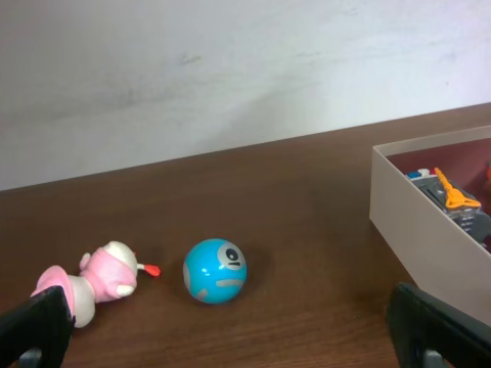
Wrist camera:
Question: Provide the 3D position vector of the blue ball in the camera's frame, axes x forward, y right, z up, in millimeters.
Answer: (288, -16, -70)

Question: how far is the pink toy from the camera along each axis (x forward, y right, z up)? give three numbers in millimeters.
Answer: (320, -123, -97)

